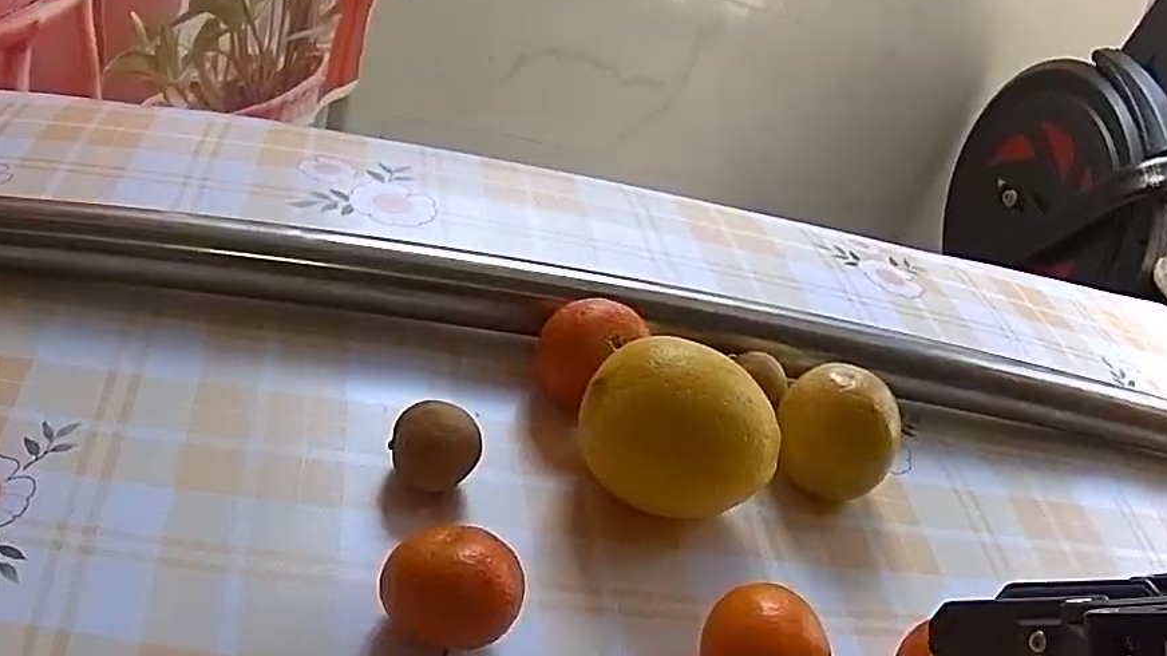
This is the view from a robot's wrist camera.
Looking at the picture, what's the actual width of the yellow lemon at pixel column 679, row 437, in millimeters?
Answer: about 62 mm
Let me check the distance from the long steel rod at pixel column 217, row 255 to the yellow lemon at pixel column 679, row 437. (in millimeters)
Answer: about 168 mm
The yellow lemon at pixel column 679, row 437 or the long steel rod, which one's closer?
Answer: the yellow lemon
